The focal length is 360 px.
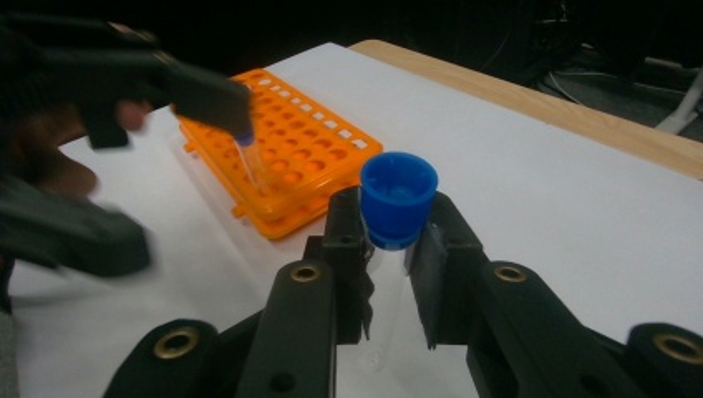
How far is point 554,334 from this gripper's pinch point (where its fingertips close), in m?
0.064

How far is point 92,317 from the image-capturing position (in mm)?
269

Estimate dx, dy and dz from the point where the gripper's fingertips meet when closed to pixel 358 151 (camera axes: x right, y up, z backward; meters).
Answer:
(-0.002, 0.046, -0.196)

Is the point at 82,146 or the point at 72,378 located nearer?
the point at 72,378

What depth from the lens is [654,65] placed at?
170.2 centimetres

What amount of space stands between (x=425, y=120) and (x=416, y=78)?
11.0cm

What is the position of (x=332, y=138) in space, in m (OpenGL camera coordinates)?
(-0.017, 0.054, -0.327)

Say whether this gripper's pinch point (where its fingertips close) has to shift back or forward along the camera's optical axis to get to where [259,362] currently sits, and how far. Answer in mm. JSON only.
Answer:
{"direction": "back", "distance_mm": 65}

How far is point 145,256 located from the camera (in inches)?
4.00

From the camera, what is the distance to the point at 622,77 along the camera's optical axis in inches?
55.99

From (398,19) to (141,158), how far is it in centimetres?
142.5

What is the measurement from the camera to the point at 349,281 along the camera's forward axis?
0.244ft

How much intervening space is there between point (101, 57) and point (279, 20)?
105.6 centimetres

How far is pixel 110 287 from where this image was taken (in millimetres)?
287

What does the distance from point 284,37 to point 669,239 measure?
1102 millimetres

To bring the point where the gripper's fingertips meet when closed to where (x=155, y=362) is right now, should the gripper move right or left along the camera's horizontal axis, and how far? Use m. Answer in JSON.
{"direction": "left", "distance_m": 0.037}

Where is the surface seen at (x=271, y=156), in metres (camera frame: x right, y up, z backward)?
(-0.072, 0.038, -0.325)

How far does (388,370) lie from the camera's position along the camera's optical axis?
221mm

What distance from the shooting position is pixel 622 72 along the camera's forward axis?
1427 millimetres

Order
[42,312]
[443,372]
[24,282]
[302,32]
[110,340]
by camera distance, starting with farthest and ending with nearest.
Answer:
[302,32] → [24,282] → [42,312] → [110,340] → [443,372]

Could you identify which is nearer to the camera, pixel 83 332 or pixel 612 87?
pixel 83 332

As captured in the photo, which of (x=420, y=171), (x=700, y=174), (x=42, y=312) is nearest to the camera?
(x=420, y=171)

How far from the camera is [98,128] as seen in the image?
0.152m

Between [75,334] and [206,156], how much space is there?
17.4 centimetres

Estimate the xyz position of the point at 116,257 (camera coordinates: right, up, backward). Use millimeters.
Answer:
(-63, -16, -96)

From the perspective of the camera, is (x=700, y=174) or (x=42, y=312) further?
(x=700, y=174)

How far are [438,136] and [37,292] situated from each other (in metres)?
0.393
